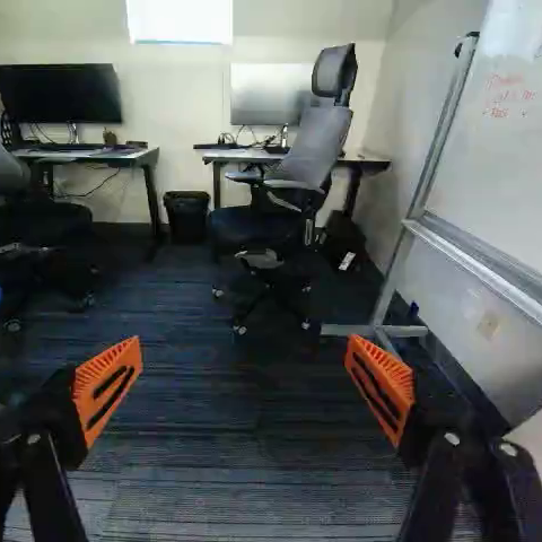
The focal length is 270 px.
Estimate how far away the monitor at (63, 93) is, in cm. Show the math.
Physical size ≈ 80.5 cm
Endpoints: (0, 93), (119, 93)
Apparent size = 119 - 0 = 119 px
Distance = focal length * physical size / apparent size = 270 * 80.5 / 119 = 182.6 cm
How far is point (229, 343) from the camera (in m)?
1.35
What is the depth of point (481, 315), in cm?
106.2
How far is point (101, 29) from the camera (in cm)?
176.4
